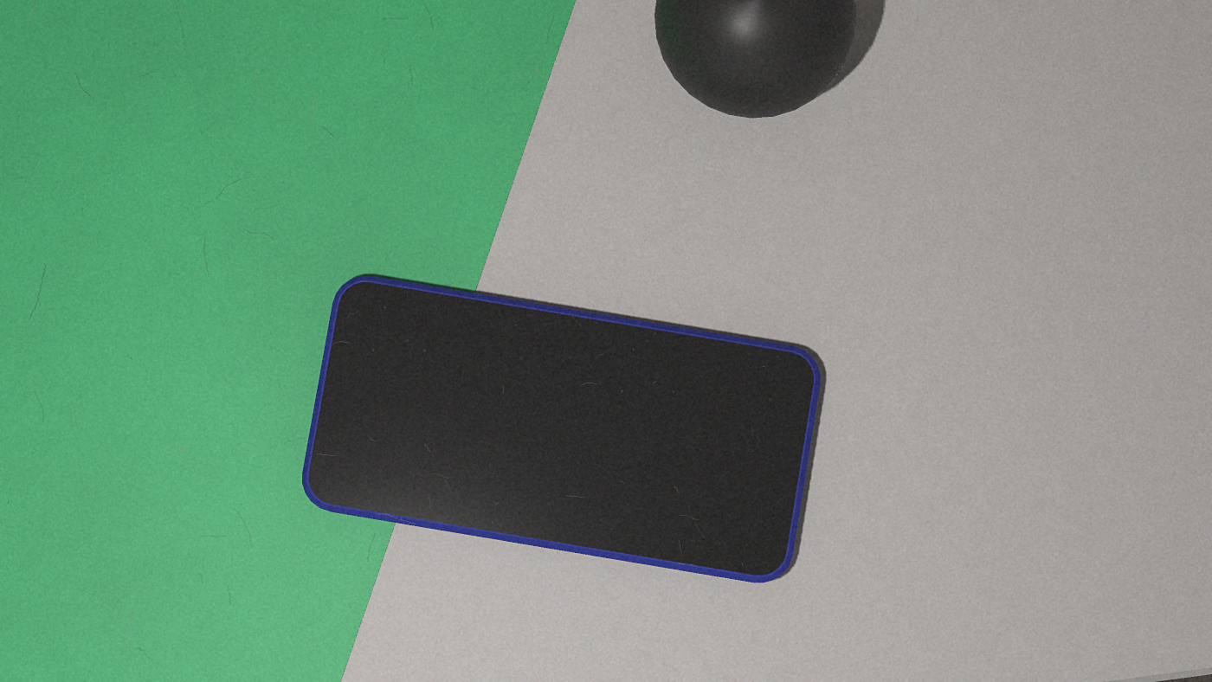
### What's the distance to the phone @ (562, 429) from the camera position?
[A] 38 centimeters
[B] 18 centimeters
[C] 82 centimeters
[C]

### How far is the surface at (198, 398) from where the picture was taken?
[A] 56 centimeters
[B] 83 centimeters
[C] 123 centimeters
[B]

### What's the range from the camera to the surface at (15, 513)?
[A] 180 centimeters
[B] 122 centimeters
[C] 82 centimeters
[C]

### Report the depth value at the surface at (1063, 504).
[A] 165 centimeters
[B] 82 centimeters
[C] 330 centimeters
[B]

